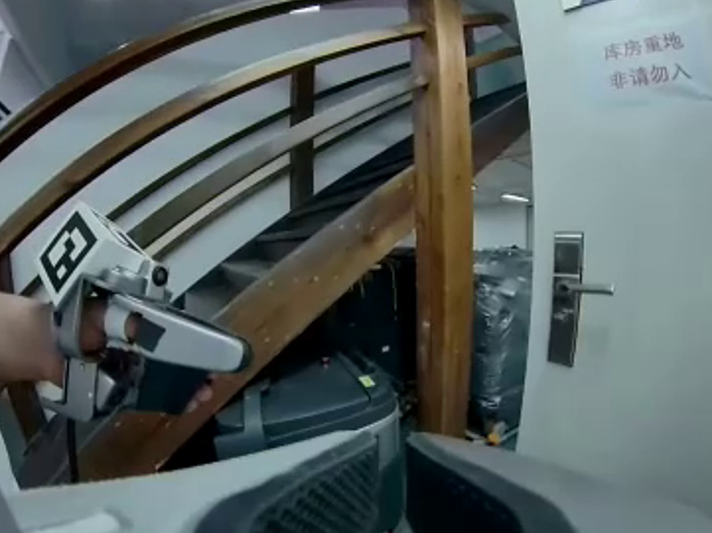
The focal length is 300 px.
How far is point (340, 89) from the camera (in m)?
2.120
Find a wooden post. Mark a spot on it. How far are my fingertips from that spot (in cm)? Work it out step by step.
Where the fingertips would meet: pixel (369, 424), depth ≈ 10.7 cm
Wooden post: pixel (440, 115), depth ≈ 89.1 cm
Forward = object depth - fingertip depth = 89.1 - 10.7 = 78.4 cm
Right of the fingertips ≈ 18.0 cm
Down from the fingertips ≈ -60.7 cm
Total distance = √(forward² + right² + down²) = √(78.4² + 18.0² + (-60.7)²) = 100.8 cm
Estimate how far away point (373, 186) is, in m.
1.425
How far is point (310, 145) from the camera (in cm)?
191.3
